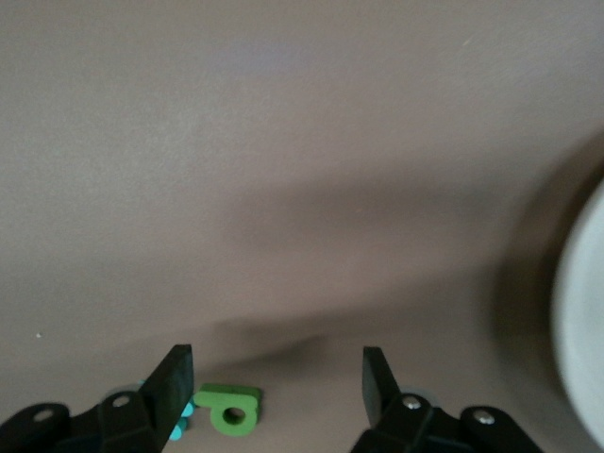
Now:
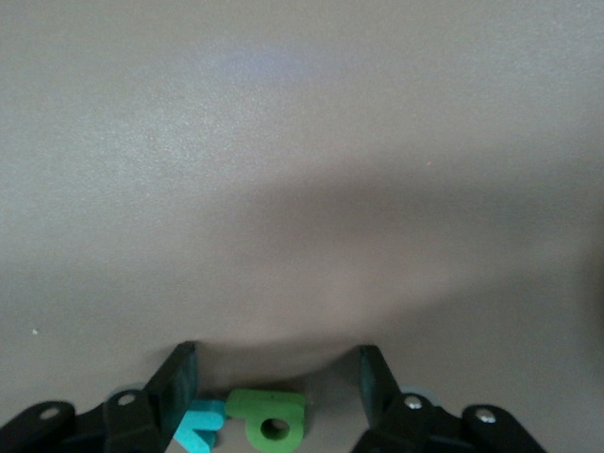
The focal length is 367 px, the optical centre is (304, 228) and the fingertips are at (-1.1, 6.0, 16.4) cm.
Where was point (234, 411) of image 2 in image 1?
[202, 401]
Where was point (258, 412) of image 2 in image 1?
[221, 402]
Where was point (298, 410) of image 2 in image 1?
[253, 401]
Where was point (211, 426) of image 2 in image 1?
[183, 413]
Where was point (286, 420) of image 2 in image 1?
[243, 409]
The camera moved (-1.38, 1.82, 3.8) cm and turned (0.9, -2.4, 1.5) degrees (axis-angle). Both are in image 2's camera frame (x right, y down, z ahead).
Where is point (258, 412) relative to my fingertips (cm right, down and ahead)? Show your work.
Match in image 1: (221, 402)
Lens distortion: small
With the camera's turn undone = (221, 402) rotated by (-0.9, 2.4, -1.5) degrees = (241, 410)
Parallax in x = 241 - 258 = -17 px
Pixels from centre = 241 - 304 = -63 px
Depth = (focal length * move right - pixels from centre * move ahead) / parallax = (367 * (-1.38) - (-63) * 3.8) / (-17) = (-506.46 - (-239.4)) / (-17) = -267.06 / (-17) = 15.7 cm
Right of the camera = (x - centre x) * depth / focal length = (258 - 304) * 15.7 / 367 = -2.0 cm
Down from the camera = (y - centre y) * depth / focal length = (412 - 228) * 15.7 / 367 = 7.9 cm
Offset = (right, down, depth) - fingertips = (-2.0, 7.9, 15.7) - (-1.1, 6.0, 16.4) = (-0.9, 1.9, -0.7) cm
Between the fingers? no
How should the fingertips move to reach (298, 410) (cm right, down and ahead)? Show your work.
Match in image 1: (253, 401)
Lens distortion: small
With the camera's turn undone = (253, 401) rotated by (-0.9, 2.4, -1.5) degrees = (273, 408)
Parallax in x = 273 - 298 = -25 px
Pixels from centre = 273 - 304 = -31 px
Depth = (focal length * move right - pixels from centre * move ahead) / parallax = (367 * (-1.38) - (-31) * 3.8) / (-25) = (-506.46 - (-117.8)) / (-25) = -388.66 / (-25) = 15.5 cm
Right of the camera = (x - centre x) * depth / focal length = (298 - 304) * 15.5 / 367 = -0.3 cm
Down from the camera = (y - centre y) * depth / focal length = (410 - 228) * 15.5 / 367 = 7.7 cm
Offset = (right, down, depth) - fingertips = (-0.3, 7.7, 15.5) - (-1.1, 6.0, 16.4) = (0.8, 1.7, -0.9) cm
Between the fingers? maybe
